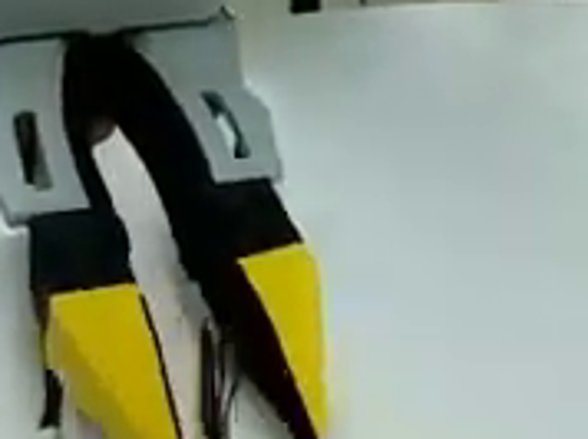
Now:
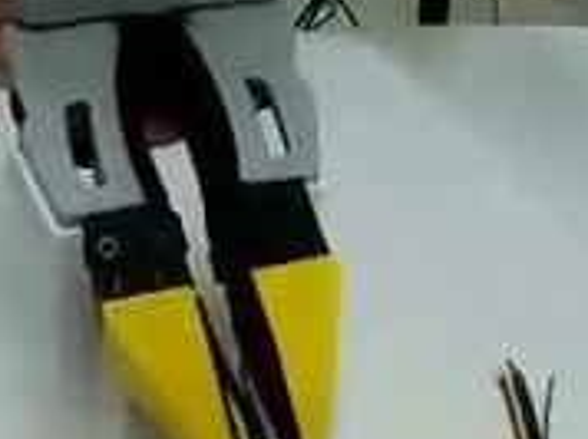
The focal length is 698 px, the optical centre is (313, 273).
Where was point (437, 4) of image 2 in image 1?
out of view
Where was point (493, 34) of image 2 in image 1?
[346, 18]
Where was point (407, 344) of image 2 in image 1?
hidden
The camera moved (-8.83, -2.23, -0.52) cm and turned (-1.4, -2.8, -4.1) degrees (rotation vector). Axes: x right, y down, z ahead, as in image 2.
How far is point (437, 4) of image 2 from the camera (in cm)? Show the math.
Same point in image 1: out of view, so can't triangulate
Estimated depth ≈ 75.5 cm
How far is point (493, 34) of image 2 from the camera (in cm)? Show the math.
Same point in image 1: (346, 18)
Lens distortion: too large to triangulate
Estimated depth ≈ 59.1 cm
